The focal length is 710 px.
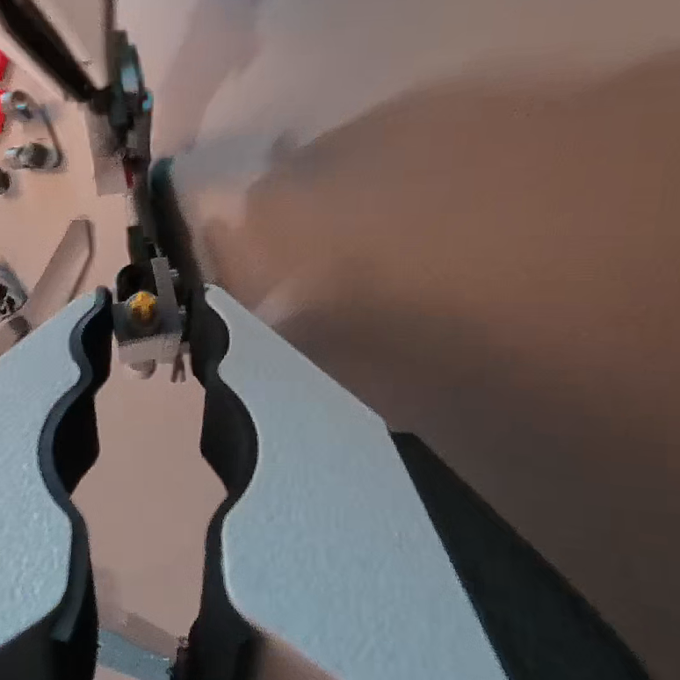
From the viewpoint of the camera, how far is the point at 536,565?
3.27 inches

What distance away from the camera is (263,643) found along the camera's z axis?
2.65 inches

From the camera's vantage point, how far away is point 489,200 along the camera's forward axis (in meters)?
0.148

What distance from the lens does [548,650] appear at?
0.074m

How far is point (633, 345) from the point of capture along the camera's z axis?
0.137 metres

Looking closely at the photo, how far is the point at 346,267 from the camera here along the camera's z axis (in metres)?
0.165

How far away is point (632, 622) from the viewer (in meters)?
0.136

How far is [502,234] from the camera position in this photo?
147 mm

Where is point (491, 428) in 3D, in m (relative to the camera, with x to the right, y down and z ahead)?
(0.026, 0.018, 0.149)

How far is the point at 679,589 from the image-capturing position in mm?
133
